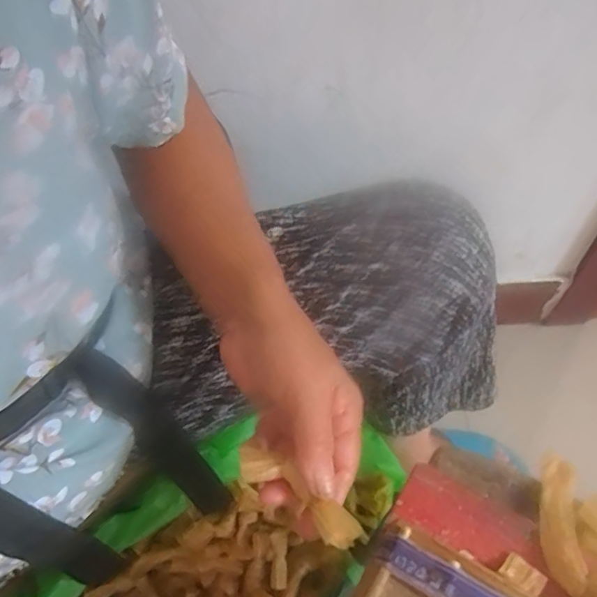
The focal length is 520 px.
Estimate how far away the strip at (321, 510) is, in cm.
28.9
